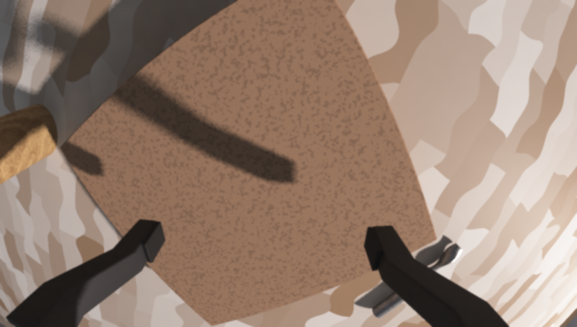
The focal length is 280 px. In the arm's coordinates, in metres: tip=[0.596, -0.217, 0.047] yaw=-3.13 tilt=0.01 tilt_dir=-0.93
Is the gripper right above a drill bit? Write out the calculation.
Drill bit: pixel (396, 300)
Going straight down, the gripper lands at: (265, 207)
Offset right in the image ≈ 0.096 m
Offset up in the image ≈ -0.099 m
Image right, in the arm's axes = (cos(yaw), sin(yaw)) = (cos(-3.13), sin(-3.13)) = (-1.000, -0.012)
Image up, in the arm's axes = (-sin(yaw), cos(yaw)) = (0.012, -1.000)
Move = offset right × image right + offset up × image up = 0.096 × (-1.000, -0.012) + (-0.099) × (0.012, -1.000) = (-0.097, 0.098) m
Target = tip + move = (0.596, -0.217) + (-0.097, 0.098) = (0.499, -0.119) m
Length of the move = √((-0.097)² + 0.098²) = 0.138 m
Lined up (within 0.02 m)? 0.138 ≥ 0.02, so no
